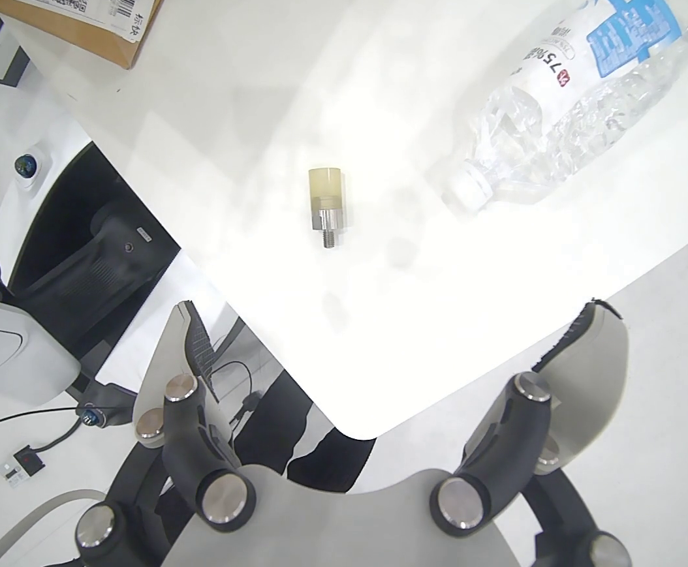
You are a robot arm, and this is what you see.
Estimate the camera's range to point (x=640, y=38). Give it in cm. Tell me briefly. Point (x=640, y=38) is at a depth of 15.0 centimetres.
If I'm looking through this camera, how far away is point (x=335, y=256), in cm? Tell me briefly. Measured from the camera, point (x=335, y=256) is 27.8 centimetres away.
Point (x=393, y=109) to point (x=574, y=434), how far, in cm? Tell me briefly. The real-world distance between point (x=393, y=109) and point (x=574, y=434) is approximately 23.7 centimetres.
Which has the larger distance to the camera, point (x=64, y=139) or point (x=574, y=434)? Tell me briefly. In this photo, of point (x=64, y=139) and point (x=574, y=434), the more distant one is point (x=64, y=139).
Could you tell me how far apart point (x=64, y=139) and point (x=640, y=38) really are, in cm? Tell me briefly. The vector from point (x=64, y=139) to point (x=640, y=38) has a length of 83.1 centimetres.
